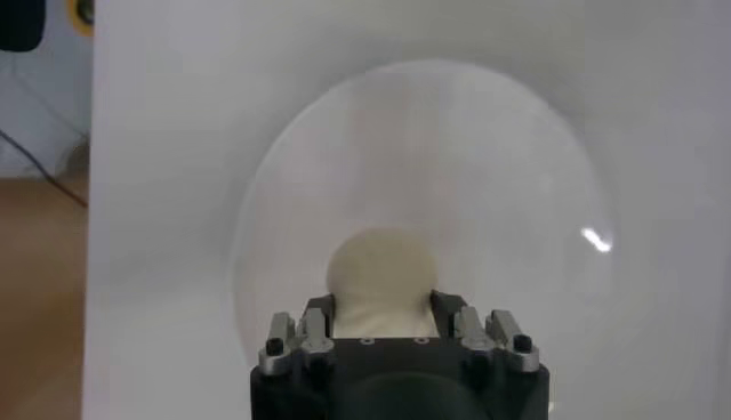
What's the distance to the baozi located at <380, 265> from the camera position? 24.2 cm or so.
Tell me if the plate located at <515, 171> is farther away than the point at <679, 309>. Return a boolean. false
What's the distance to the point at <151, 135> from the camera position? Its depth is about 25.3 cm.
